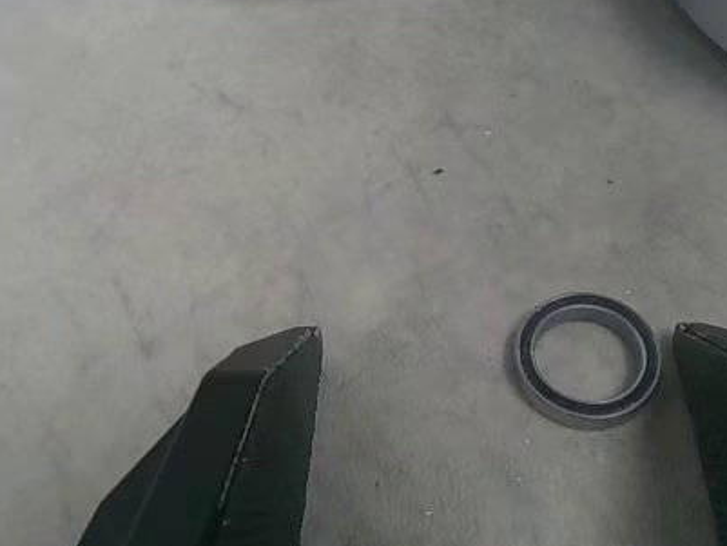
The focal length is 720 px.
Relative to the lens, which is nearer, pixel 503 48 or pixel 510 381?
pixel 510 381

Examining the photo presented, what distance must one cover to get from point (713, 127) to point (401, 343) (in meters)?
0.064

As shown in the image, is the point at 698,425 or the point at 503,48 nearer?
the point at 698,425

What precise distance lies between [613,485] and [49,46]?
12.9 cm

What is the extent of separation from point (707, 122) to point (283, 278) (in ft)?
0.242

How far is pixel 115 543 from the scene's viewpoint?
69 millimetres

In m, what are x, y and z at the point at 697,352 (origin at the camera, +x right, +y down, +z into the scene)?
(0.044, 0.010, 0.090)

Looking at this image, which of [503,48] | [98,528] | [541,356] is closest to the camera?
[98,528]

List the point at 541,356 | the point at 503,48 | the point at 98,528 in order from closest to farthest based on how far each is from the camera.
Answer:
the point at 98,528 → the point at 541,356 → the point at 503,48

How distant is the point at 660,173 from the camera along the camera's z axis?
110 millimetres

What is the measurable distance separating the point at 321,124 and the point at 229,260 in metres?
0.031

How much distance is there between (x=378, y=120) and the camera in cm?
12.3

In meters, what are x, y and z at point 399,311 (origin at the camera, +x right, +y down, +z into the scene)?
(0.005, 0.005, 0.102)

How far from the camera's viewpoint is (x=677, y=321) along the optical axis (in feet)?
0.314

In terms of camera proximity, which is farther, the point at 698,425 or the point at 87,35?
the point at 87,35

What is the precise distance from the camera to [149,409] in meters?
0.094

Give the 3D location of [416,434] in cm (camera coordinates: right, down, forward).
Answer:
(0.7, 2.0, 9.0)

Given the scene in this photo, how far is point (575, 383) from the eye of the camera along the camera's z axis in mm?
92

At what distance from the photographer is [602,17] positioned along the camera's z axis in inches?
5.18

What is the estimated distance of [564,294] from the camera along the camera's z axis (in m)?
0.100

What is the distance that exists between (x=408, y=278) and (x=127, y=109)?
63 mm

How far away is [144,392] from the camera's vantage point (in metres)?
0.096

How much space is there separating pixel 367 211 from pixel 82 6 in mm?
82
